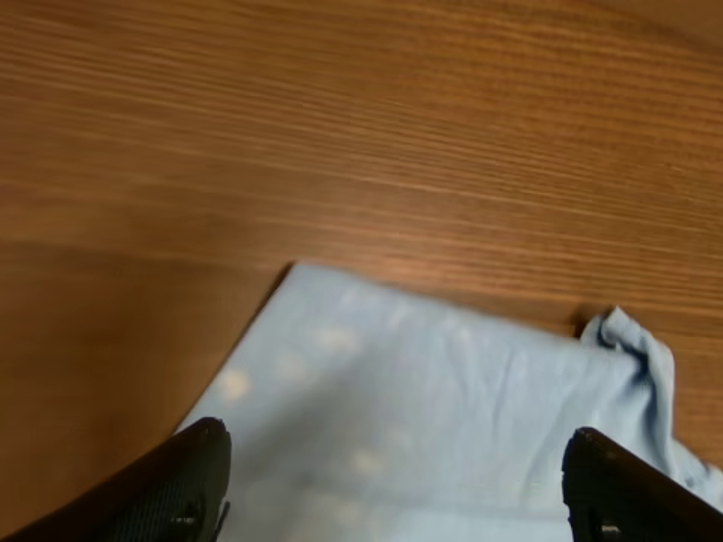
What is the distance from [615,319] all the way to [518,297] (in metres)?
0.05

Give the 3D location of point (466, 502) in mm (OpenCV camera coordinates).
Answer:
(43, 96, 198)

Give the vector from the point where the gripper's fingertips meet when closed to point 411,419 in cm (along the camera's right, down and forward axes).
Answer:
(1.4, 2.6, 10.4)

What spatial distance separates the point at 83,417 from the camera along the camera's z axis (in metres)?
0.17

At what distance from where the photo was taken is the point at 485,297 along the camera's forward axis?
214mm

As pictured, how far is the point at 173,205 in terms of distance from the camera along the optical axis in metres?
0.19

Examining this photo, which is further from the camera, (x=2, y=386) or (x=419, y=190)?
(x=419, y=190)

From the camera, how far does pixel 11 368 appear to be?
171mm

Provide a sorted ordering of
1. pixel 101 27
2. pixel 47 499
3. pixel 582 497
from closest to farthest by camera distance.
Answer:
pixel 582 497 < pixel 47 499 < pixel 101 27

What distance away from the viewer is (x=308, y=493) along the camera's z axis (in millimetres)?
185

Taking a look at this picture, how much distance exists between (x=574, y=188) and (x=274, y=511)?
195mm

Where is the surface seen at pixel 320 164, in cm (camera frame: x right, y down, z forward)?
(-1.7, -4.4, 20.6)

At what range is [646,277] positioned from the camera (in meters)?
0.24

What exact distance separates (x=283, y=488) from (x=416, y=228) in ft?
0.38

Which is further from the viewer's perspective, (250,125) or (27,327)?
(250,125)

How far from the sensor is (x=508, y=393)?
20.9 cm

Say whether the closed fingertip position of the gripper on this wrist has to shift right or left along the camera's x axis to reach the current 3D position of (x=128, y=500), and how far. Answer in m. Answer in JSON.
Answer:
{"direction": "left", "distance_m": 0.037}

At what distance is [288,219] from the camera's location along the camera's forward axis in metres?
0.20

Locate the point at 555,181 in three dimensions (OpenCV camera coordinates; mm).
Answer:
(95, -44, 232)

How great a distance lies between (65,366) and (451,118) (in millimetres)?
182

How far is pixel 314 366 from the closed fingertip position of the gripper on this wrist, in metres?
0.10

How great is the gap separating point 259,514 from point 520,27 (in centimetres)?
24.9

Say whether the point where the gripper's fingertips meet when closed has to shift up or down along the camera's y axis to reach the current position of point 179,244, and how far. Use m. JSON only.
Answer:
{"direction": "up", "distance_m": 0.044}

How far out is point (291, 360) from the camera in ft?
0.63

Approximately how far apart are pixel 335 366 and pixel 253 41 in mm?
138

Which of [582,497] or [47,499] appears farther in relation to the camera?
[47,499]

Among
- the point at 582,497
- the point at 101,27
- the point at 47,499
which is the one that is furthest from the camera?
the point at 101,27
